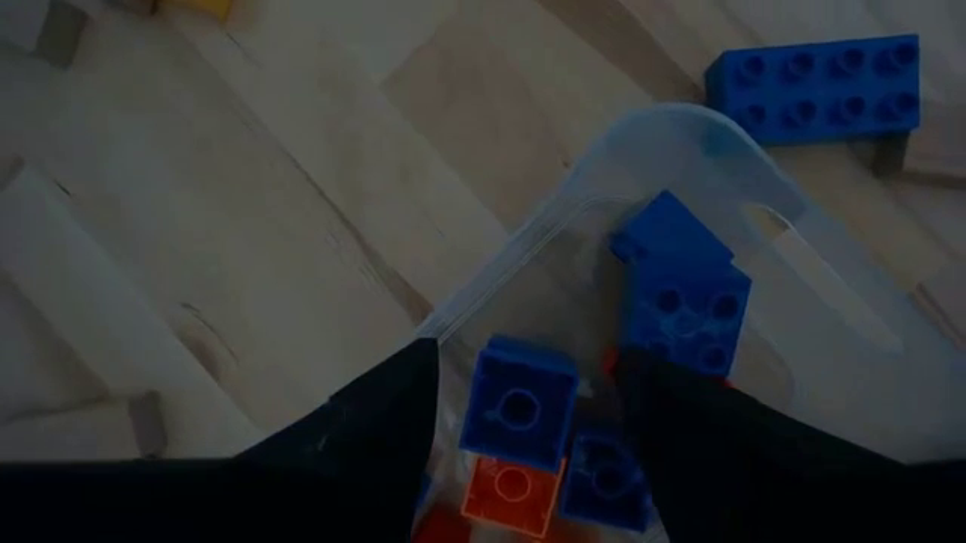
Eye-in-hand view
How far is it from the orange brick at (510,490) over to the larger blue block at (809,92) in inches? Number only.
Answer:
7
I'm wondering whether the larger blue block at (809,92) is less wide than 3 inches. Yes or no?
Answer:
yes
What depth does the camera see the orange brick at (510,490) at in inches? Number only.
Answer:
7
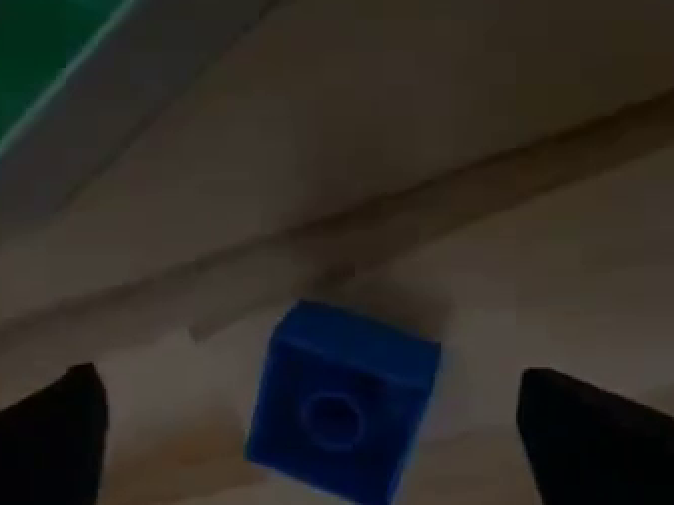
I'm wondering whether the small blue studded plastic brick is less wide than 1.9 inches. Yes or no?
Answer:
yes
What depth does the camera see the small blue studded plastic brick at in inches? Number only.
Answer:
5
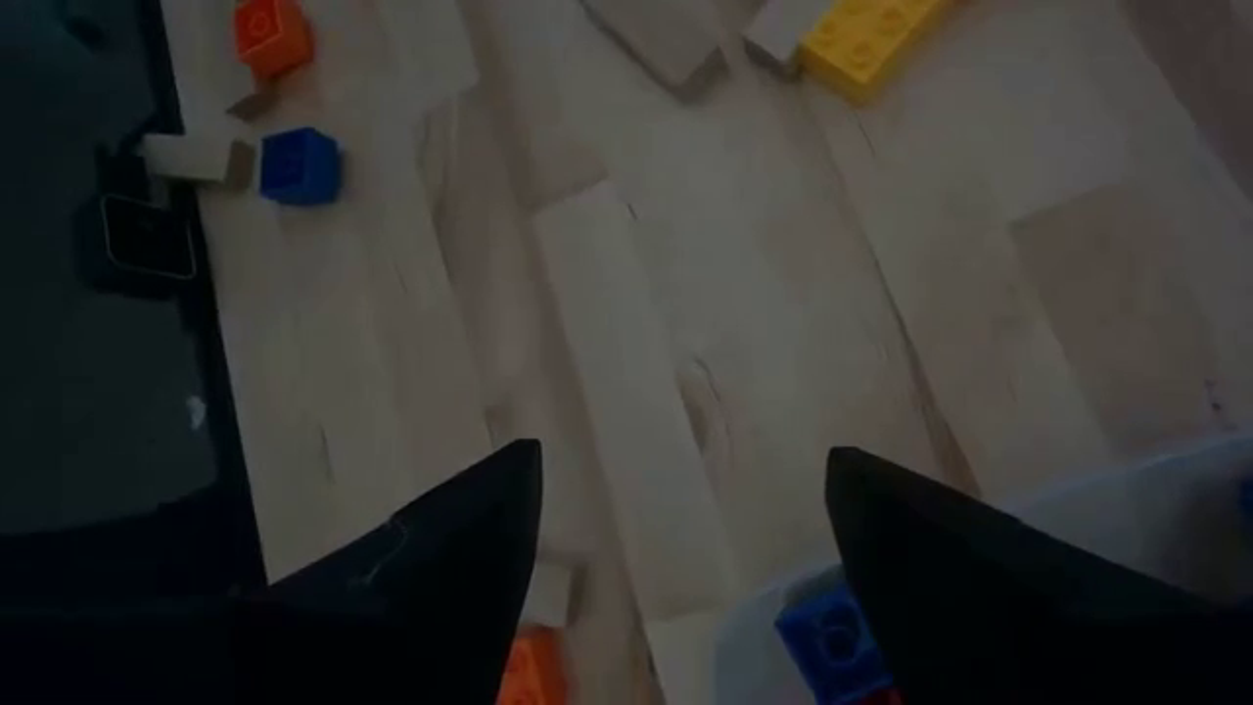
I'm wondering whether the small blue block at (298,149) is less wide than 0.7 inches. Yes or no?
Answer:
no
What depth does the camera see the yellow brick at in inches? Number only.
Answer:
9
